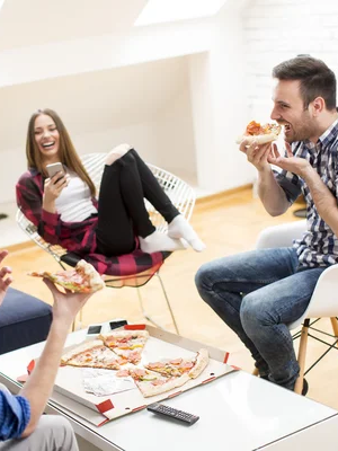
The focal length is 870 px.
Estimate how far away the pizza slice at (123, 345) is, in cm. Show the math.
Edge pixels: (98, 336), (148, 336)
Physical span: about 17.2 cm
Apparent span = 148 - 98 = 50 px
Depth = focal length * physical span / apparent span = 870 * 17.2 / 50 = 299.3 cm
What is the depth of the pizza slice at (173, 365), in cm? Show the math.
Edge pixels: (146, 369), (208, 353)
Physical span: about 19.9 cm
Apparent span = sqrt((208 - 146)^2 + (369 - 353)^2) = 64 px
Depth = focal length * physical span / apparent span = 870 * 19.9 / 64 = 270.5 cm
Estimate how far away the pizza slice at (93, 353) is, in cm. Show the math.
Edge pixels: (62, 358), (126, 363)
Physical span: about 21.1 cm
Apparent span = sqrt((126 - 62)^2 + (363 - 358)^2) = 64 px
Depth = focal length * physical span / apparent span = 870 * 21.1 / 64 = 286.8 cm
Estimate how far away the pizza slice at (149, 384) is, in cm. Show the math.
Edge pixels: (117, 374), (190, 379)
Physical span: about 22.0 cm
Apparent span = sqrt((190 - 117)^2 + (379 - 374)^2) = 73 px
Depth = focal length * physical span / apparent span = 870 * 22.0 / 73 = 262.2 cm
